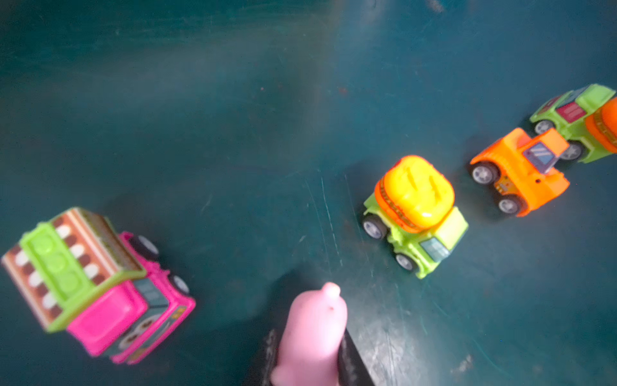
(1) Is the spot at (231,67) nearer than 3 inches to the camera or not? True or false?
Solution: false
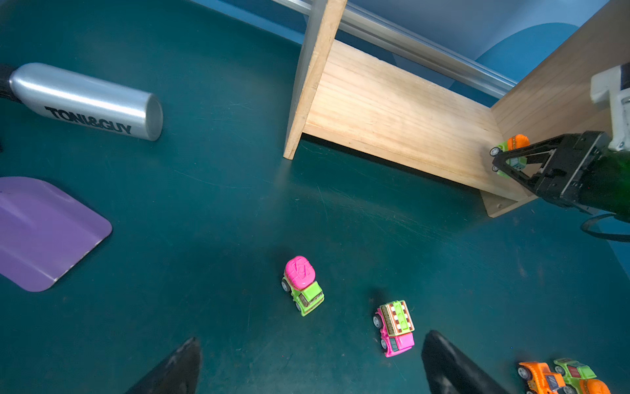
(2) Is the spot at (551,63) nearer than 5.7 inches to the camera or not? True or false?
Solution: false
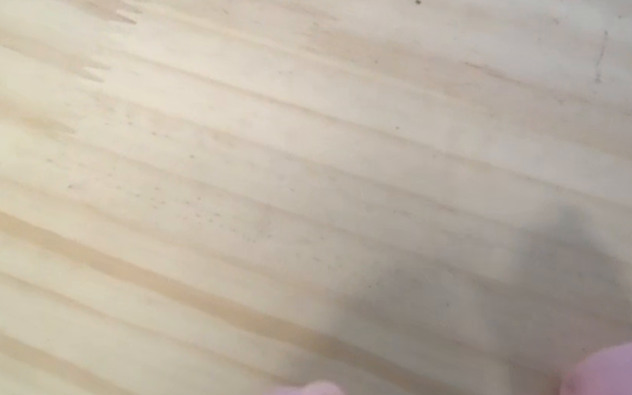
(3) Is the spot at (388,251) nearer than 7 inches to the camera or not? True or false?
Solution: true
